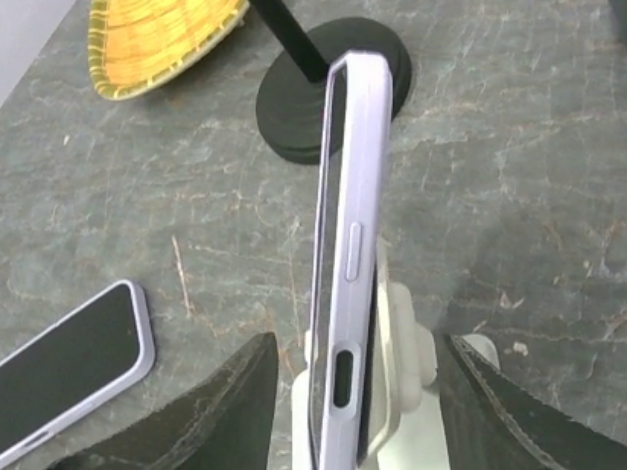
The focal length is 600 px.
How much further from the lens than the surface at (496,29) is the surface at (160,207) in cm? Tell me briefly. 8.3 centimetres.
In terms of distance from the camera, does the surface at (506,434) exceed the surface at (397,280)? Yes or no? no
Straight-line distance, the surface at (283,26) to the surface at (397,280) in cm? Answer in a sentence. The distance is about 16.2 centimetres.
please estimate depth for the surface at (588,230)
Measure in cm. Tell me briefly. About 27.9 centimetres.
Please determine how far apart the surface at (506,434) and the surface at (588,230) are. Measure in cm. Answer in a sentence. It comes to 22.6 centimetres.
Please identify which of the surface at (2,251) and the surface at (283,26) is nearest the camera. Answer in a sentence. The closer one is the surface at (283,26).
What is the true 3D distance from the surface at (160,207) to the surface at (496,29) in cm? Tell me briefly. Somewhere around 26.3 centimetres.
